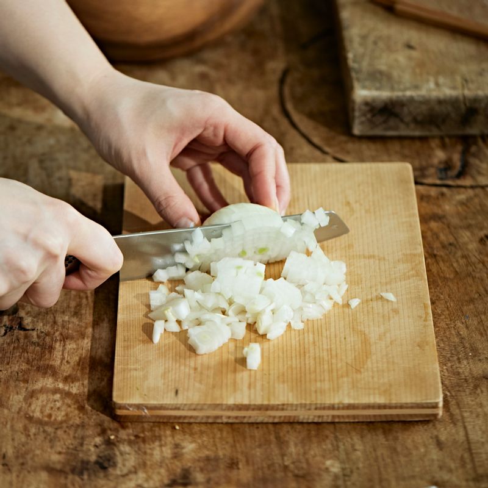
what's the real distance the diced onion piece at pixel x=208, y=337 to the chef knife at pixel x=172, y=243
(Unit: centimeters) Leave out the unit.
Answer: 7.5
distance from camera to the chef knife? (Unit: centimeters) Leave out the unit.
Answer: 65.8
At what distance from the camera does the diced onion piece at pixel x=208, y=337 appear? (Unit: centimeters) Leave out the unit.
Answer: 62.0
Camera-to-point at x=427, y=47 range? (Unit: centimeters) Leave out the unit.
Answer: 83.3
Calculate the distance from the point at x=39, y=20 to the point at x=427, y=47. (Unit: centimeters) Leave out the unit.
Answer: 32.9
